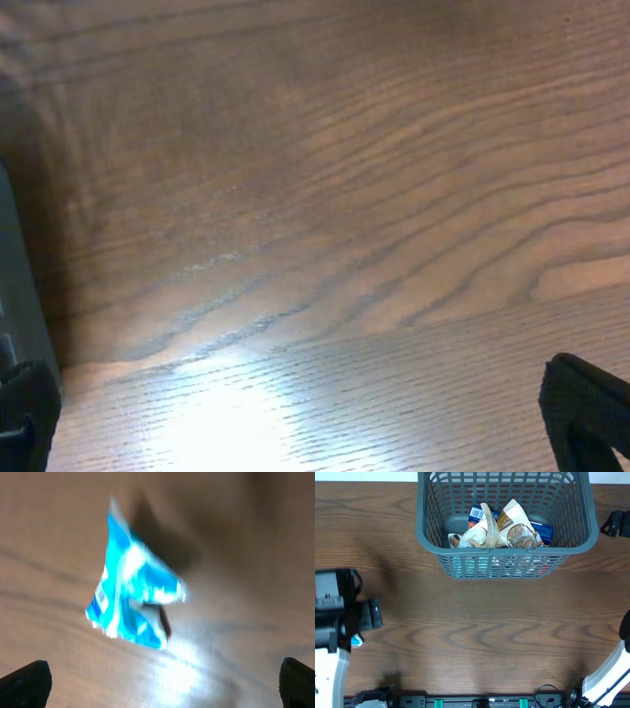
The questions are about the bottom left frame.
Tell me the gap between the fingertips and the crumpled blue packet seen at x=133, y=599.
13.5 cm

